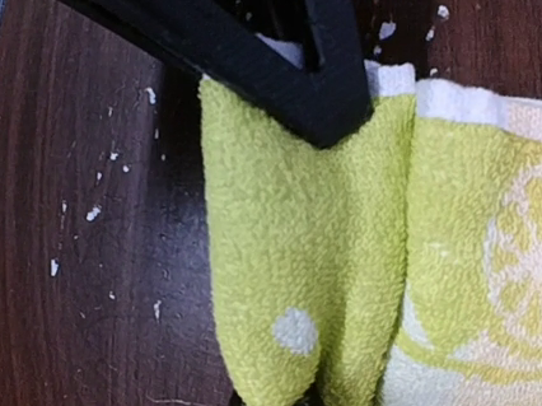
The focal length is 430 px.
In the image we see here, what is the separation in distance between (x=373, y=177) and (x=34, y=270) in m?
0.144

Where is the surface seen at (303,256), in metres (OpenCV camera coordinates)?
(0.006, 0.010, 0.079)

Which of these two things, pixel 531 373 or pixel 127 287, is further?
pixel 127 287

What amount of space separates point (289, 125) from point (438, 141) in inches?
1.19

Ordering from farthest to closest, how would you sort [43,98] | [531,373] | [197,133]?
[43,98] > [197,133] > [531,373]

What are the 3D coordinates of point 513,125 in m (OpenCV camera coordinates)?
(0.052, -0.016, 0.081)

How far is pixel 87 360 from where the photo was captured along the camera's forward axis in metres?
0.149

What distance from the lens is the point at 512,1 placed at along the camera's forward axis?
0.288 feet

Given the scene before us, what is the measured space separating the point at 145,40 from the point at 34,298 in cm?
13.0

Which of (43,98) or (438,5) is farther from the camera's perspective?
(43,98)

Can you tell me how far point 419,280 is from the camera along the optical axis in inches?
3.34

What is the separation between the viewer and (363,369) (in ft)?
0.284

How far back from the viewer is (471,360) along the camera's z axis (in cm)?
8.3

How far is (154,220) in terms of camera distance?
13.3cm

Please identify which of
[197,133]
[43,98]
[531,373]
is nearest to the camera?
[531,373]

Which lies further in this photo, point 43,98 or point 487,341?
point 43,98

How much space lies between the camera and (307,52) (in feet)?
0.273

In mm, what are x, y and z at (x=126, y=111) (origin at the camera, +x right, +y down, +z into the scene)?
(-48, -30, 137)

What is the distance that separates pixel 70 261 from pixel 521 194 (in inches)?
5.80

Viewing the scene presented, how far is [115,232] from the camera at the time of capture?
0.459ft

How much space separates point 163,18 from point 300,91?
29 millimetres

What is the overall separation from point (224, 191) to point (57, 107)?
109 millimetres

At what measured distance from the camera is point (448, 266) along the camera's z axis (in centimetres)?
8.2
